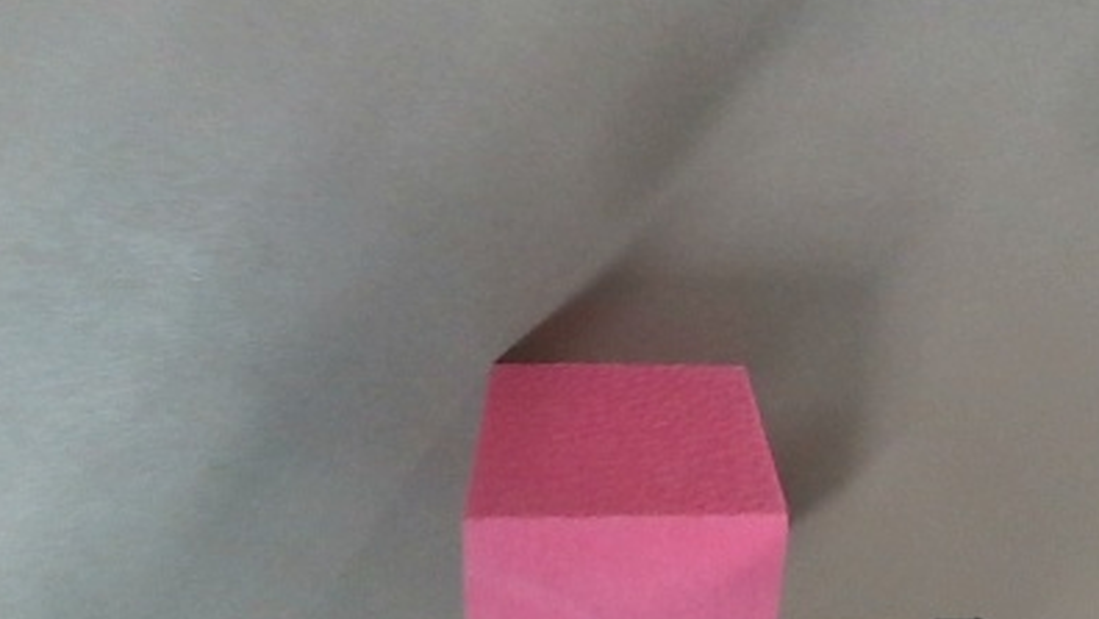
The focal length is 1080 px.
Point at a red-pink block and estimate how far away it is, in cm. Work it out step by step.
Location: (625, 528)
Edges: (464, 563), (784, 563)
Size in the image = 784 − 464 = 320 px
Physical size ≈ 5.7 cm
Depth = focal length × physical size / size in the image = 1080 × 5.7 / 320 = 19.2 cm
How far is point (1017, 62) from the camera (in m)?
0.226
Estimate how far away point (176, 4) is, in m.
0.205
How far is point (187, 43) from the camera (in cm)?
20.8
